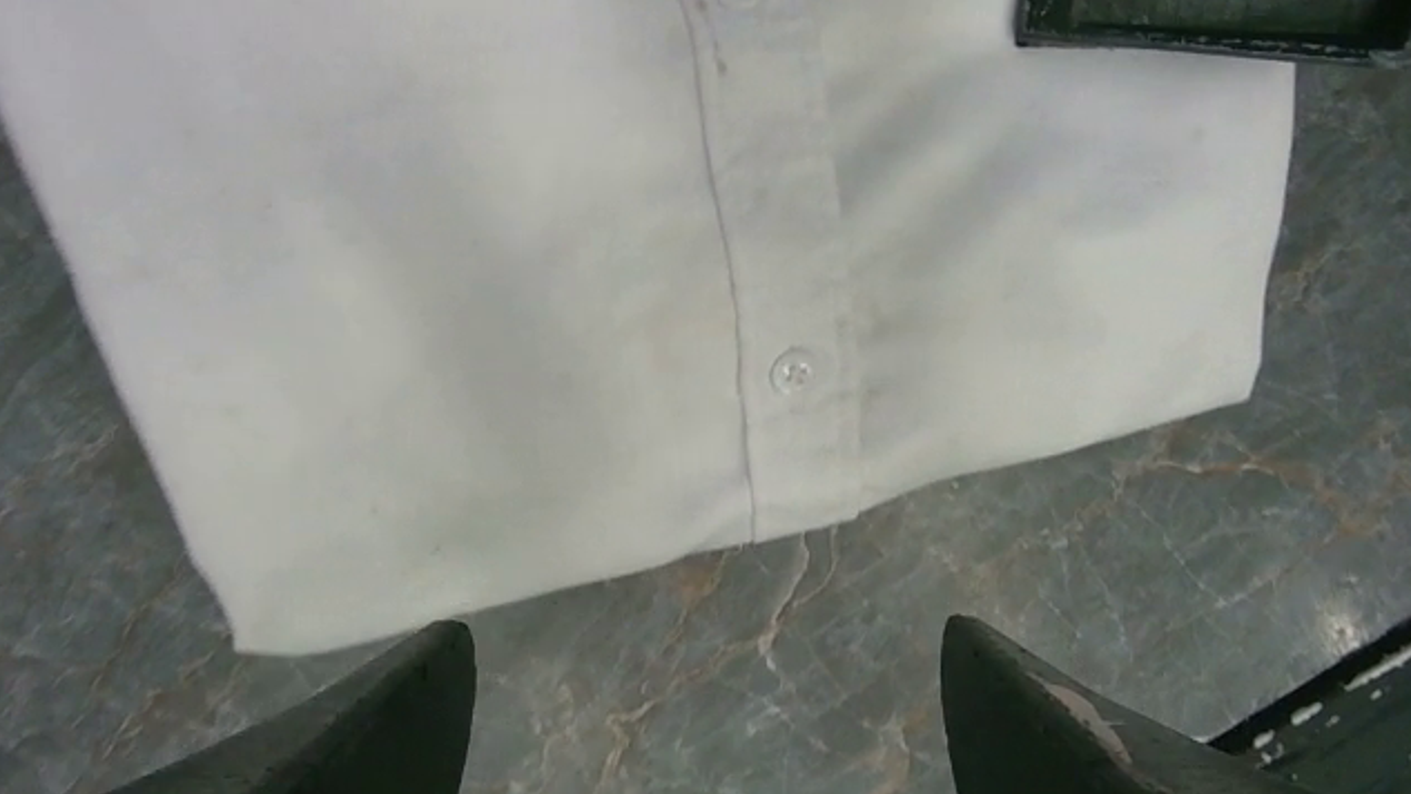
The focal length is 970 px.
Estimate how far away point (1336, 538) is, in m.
0.298
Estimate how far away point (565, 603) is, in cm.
26.5
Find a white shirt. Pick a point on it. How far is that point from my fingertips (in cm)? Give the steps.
Where the fingertips would meet: pixel (702, 639), depth ≈ 14.9 cm
White shirt: pixel (585, 270), depth ≈ 20.6 cm
Forward = object depth − fingertip depth = 20.6 − 14.9 = 5.7 cm
Right of the fingertips ≈ -2.6 cm
Down from the fingertips ≈ -7.1 cm
Straight-line distance = √(forward² + right² + down²) = √(5.7² + (-2.6)² + (-7.1)²) = 9.5 cm
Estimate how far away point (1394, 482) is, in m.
0.297
